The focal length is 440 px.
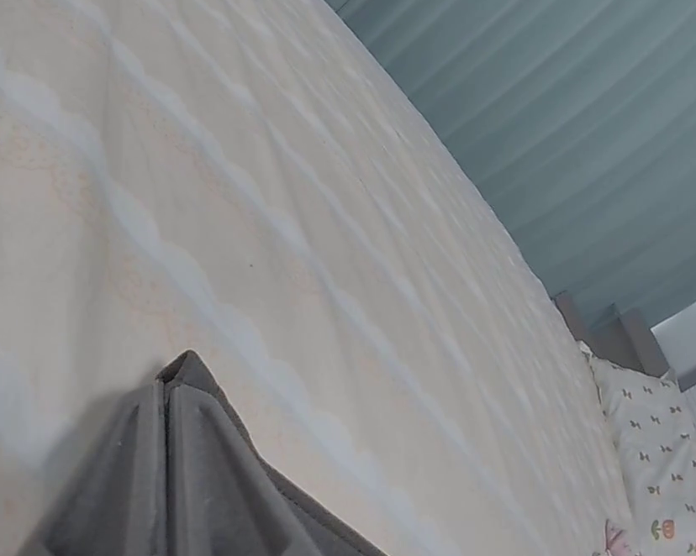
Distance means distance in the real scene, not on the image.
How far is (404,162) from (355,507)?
437 millimetres

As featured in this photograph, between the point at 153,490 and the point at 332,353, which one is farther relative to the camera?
the point at 332,353

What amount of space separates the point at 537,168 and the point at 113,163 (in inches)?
59.34

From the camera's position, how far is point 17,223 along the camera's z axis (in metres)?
0.089

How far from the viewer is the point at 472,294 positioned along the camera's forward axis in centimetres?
49.1

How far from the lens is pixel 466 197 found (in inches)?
33.65

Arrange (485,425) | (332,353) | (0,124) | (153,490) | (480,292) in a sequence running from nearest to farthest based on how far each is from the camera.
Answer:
(153,490), (0,124), (332,353), (485,425), (480,292)

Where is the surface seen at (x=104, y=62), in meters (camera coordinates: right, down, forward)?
(-0.099, -0.091, 0.149)

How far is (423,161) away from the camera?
2.148ft

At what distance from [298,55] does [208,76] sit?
8.78 inches

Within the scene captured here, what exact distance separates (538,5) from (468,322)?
116.8cm

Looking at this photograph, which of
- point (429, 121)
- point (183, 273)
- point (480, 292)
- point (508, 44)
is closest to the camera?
point (183, 273)

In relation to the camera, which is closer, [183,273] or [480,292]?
[183,273]

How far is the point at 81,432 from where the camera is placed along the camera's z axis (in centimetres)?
8.7

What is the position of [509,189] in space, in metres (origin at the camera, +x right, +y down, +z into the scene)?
(0.541, -0.265, 1.481)

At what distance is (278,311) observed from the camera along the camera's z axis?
0.178m

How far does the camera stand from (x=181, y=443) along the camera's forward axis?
0.250 ft

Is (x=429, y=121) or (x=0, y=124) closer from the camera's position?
(x=0, y=124)

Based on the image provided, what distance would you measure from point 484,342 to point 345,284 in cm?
24.7

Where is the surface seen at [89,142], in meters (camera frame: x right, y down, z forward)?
(-0.084, -0.044, 0.123)

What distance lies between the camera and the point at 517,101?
1.313 m

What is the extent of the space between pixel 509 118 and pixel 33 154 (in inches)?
57.15

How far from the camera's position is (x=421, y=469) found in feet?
0.744
